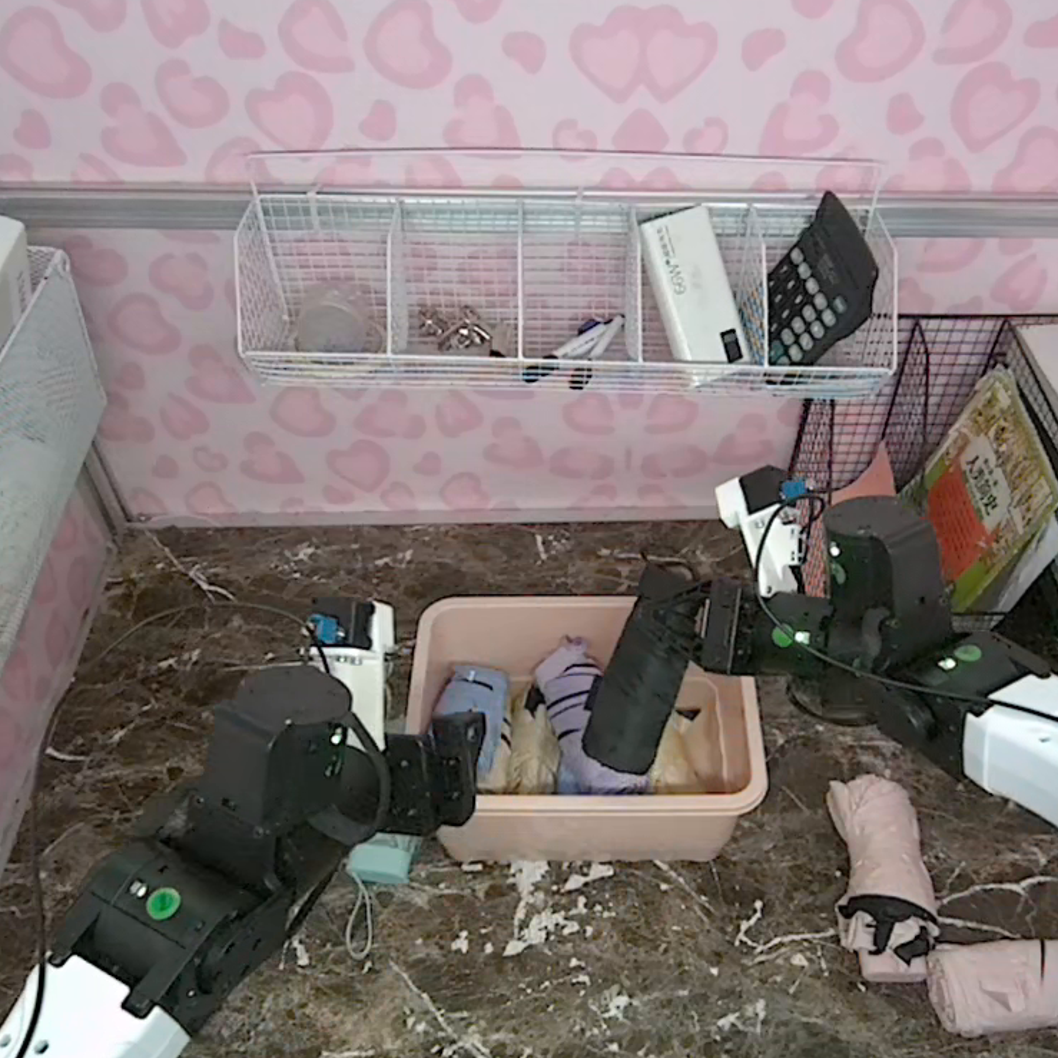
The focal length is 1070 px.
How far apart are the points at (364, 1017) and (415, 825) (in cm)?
31.9
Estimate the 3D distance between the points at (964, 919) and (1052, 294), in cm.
61.1
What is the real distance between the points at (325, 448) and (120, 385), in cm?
22.1
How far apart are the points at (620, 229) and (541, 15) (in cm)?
18.2
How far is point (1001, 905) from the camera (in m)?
0.93
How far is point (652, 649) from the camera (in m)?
0.80
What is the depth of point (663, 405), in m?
1.16
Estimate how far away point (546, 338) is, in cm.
102.0
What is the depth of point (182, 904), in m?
0.49
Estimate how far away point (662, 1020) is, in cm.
87.3
